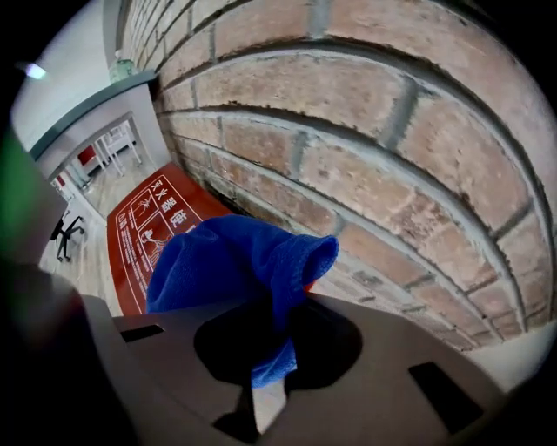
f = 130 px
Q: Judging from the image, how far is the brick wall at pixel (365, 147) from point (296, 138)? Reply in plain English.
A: It comes to 0.058 m.
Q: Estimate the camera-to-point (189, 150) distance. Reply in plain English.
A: Maybe 0.245 m.
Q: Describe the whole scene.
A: A wide, fisheye view shows a gripper with a blue cloth between its dark fingertips. A red box-like object with white printed characters and symbols is behind it, next to a brick wall. Farther back is a pale room with a light wood-look floor and some furniture.
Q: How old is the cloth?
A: Can't tell from the photo.
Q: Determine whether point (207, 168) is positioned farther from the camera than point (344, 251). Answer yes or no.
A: Yes
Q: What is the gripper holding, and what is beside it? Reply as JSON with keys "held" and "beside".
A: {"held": "blue cloth", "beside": "brick wall"}
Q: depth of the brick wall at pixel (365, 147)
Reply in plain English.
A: 0.076 m.
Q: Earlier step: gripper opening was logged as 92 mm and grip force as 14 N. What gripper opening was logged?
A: 92 mm
